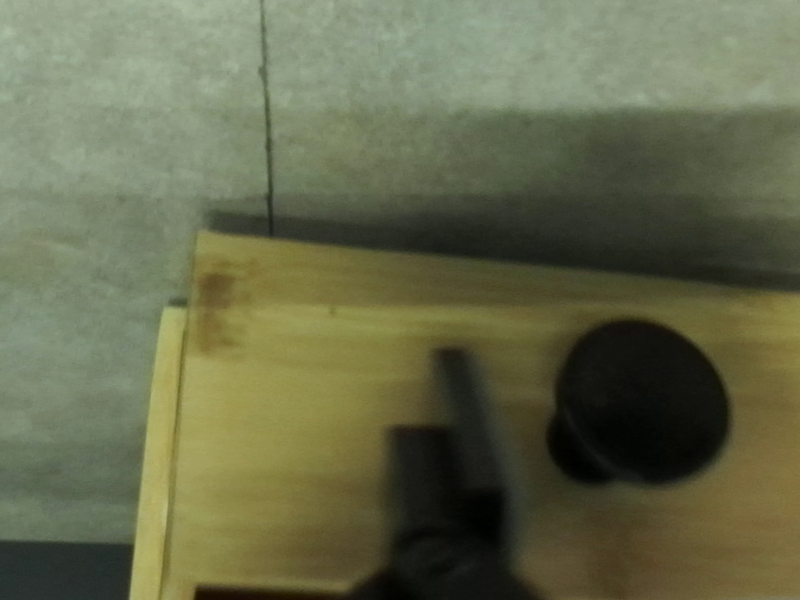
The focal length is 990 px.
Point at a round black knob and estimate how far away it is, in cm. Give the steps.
Position in the image: (643, 416)
Endpoints: (557, 401), (727, 401)
Apparent size = 727 - 557 = 170 px
Real size ≈ 3.0 cm
Depth = focal length × real size / apparent size = 990 × 3.0 / 170 = 17.5 cm
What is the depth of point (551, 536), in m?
0.177
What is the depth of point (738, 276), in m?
0.224
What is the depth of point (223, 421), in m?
0.177
